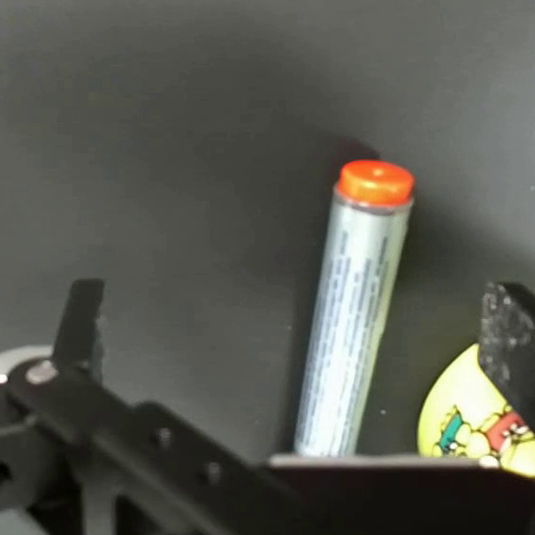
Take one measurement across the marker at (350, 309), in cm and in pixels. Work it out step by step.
Actual size ≈ 1.8 cm
Edges: (316, 304), (386, 315)
Size in the image = √((386 - 316)² + (315 - 304)²) = 71 px
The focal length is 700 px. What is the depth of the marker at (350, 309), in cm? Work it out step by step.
Depth = focal length × actual size / size in the image = 700 × 1.8 / 71 = 17.7 cm
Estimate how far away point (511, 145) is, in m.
0.18
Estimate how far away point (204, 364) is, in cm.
21.0
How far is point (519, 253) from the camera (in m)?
0.19
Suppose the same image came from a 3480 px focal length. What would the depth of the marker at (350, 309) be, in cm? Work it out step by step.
Depth = focal length × actual size / size in the image = 3480 × 1.8 / 71 = 88.2 cm
